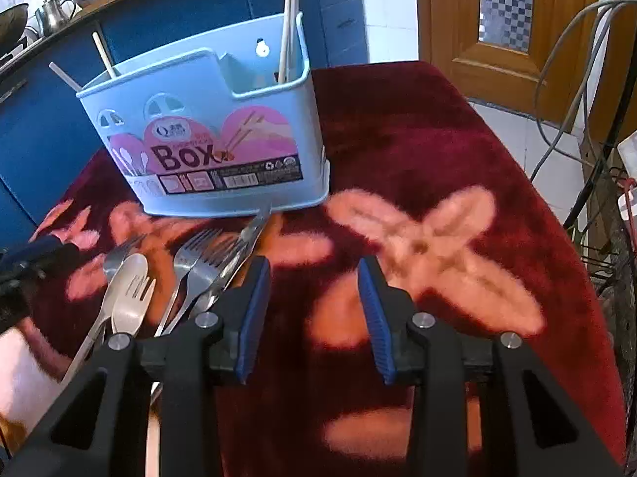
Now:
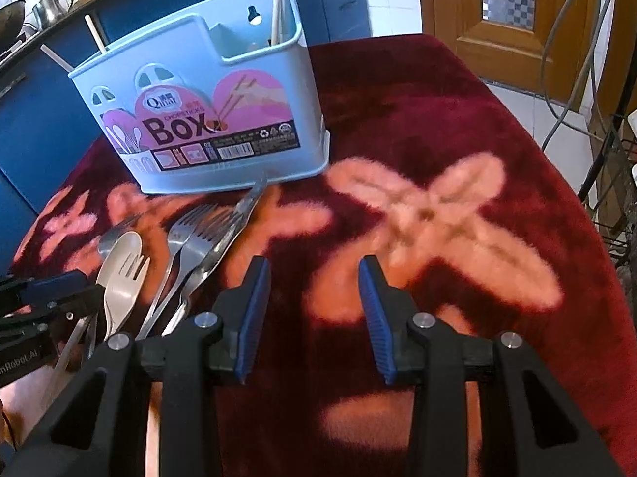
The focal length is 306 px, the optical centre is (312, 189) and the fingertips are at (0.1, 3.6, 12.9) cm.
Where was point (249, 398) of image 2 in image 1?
[252, 412]
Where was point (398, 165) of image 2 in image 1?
[395, 198]
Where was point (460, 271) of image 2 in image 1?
[450, 301]
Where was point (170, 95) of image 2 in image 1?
[180, 125]
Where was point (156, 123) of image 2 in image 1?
[164, 150]
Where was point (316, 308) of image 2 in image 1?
[317, 334]
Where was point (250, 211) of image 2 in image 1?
[255, 240]
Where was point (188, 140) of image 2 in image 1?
[195, 168]
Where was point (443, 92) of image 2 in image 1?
[439, 123]
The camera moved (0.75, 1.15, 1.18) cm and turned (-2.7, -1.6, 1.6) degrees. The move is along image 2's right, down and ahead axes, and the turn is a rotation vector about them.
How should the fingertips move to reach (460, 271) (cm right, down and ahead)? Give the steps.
Match in image 1: (450, 301)
Lens distortion: too large to triangulate
Estimated depth: about 14.3 cm
Right of the camera: about 7.8 cm
Down from the camera: about 4.3 cm
Offset = (right, down, depth) - fingertips = (7.8, 4.3, 14.3) - (0.1, 3.6, 12.9) = (7.7, 0.7, 1.4) cm
If I closed now, would that point be between the fingertips? no
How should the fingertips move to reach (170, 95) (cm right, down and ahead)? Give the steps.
Match in image 1: (180, 125)
Lens distortion: too large to triangulate
Estimated depth: about 17.4 cm
Right of the camera: about -9.2 cm
Down from the camera: about -6.0 cm
Offset = (right, down, depth) - fingertips = (-9.2, -6.0, 17.4) - (0.1, 3.6, 12.9) = (-9.3, -9.6, 4.5) cm
If I closed now, would that point be between the fingertips? no
